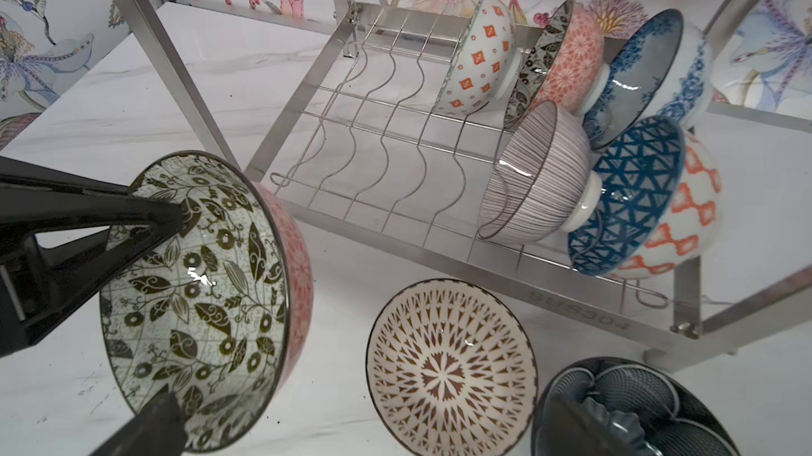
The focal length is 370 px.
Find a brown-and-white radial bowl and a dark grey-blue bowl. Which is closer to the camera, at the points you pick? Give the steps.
Brown-and-white radial bowl: at (451, 370), depth ≈ 29.2 cm
Dark grey-blue bowl: at (659, 424), depth ≈ 24.2 cm
Compare the depths: 24.2 < 29.2
Answer: dark grey-blue bowl
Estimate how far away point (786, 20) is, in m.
0.371
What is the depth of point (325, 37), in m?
0.559
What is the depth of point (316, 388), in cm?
31.1
